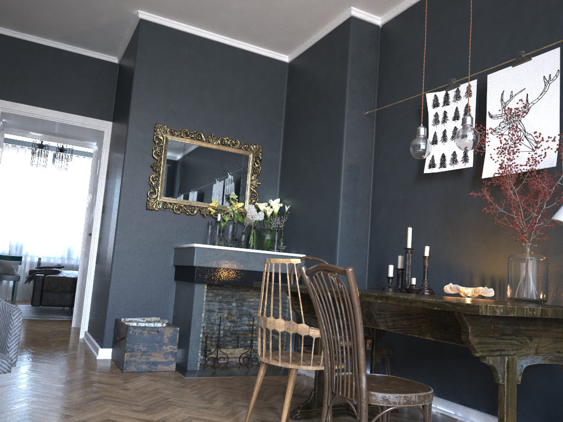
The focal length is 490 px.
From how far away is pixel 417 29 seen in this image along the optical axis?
12.2 ft

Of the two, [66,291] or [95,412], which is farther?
[66,291]

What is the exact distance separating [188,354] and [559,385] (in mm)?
2488

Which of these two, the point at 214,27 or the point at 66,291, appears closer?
the point at 214,27

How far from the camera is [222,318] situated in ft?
14.5

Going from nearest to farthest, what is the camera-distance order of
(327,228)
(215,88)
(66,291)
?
(327,228) < (215,88) < (66,291)

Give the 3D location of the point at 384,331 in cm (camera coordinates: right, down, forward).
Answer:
(63, 69, 298)

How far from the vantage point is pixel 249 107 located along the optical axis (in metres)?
4.76

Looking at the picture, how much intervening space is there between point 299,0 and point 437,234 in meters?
2.19

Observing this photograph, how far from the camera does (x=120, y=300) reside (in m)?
4.08

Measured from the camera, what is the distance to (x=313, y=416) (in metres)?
2.69

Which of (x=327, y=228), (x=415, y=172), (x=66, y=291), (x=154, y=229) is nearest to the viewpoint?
(x=415, y=172)

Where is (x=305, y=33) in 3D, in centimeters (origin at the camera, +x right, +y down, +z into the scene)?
(22, -170, 447)

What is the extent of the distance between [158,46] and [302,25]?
4.27 ft

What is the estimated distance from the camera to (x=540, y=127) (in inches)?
102

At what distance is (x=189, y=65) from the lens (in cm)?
451

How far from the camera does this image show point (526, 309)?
4.93 feet

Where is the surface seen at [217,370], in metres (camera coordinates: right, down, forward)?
(-0.50, 1.18, 3.80)

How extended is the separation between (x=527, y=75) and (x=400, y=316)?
1616 mm

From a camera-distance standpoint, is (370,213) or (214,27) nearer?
(370,213)

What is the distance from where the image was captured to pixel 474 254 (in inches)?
118

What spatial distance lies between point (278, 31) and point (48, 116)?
247 cm

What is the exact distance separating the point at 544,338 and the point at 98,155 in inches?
215
